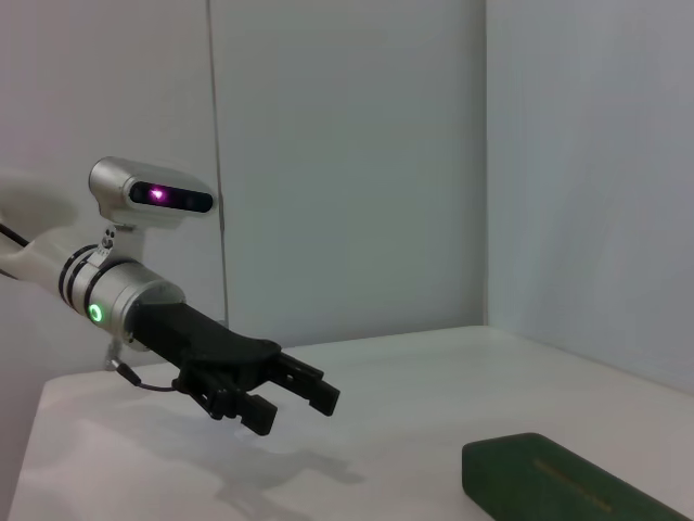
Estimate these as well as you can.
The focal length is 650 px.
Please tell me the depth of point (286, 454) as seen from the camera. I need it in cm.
Maybe 55.1 cm.
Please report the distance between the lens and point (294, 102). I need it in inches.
It's 33.2 in away.
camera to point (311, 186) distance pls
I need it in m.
Point (311, 186) sits about 0.878 m away.
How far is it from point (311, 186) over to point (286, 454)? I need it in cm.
Around 41.9 cm, point to point.
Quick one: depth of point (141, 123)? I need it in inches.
I'd say 30.6 in.
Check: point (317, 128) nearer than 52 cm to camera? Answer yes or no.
No.
